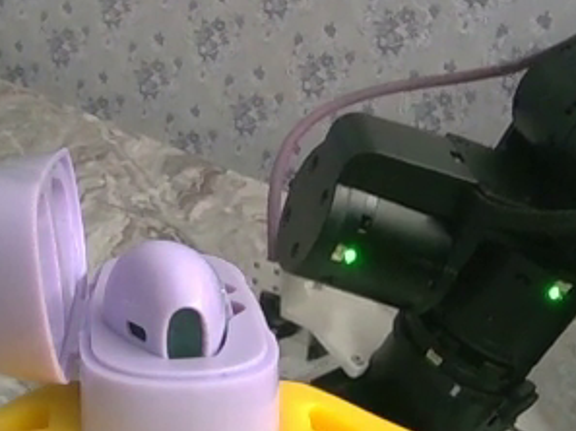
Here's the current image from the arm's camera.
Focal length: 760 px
<question>Please tell me the depth of the lilac glossy plastic charging case at pixel (175, 420) as seen from the camera. Use cm.</question>
<answer>6.9</answer>
<question>Camera-wise, point (37, 202) or point (12, 10), which is closer?</question>
<answer>point (37, 202)</answer>
<question>Estimate the camera's range to point (348, 360). Use cm.</question>
<answer>38.4</answer>
<question>Can you estimate how far point (348, 360) is from the lilac glossy plastic charging case at pixel (175, 420), in cm?</question>
<answer>32.1</answer>
<question>Which is closer: point (561, 348), point (346, 410)?</question>
<answer>point (346, 410)</answer>
<question>Which sits in front relative to the camera, point (140, 383) or point (511, 243)?</question>
<answer>point (140, 383)</answer>
